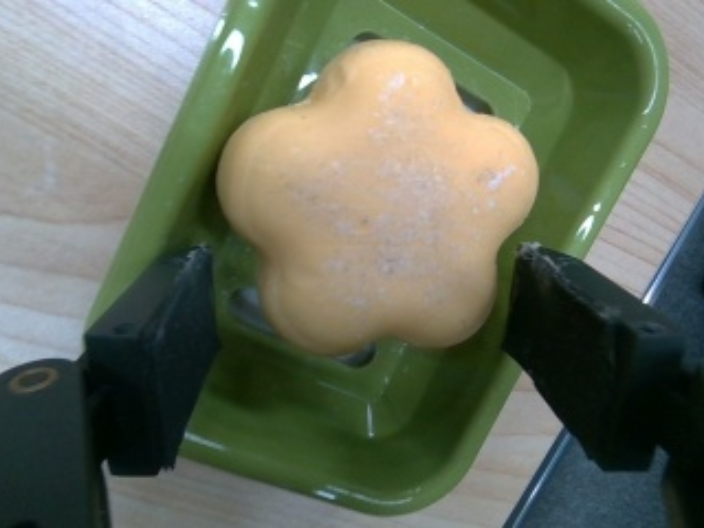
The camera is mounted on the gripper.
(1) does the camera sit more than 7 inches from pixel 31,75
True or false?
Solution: False.
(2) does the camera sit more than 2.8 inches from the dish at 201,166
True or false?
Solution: True.
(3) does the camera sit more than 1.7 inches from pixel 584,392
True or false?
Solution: True.
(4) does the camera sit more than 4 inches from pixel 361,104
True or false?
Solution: False.
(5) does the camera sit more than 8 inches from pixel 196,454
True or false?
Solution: False.
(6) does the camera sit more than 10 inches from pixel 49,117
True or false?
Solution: False.
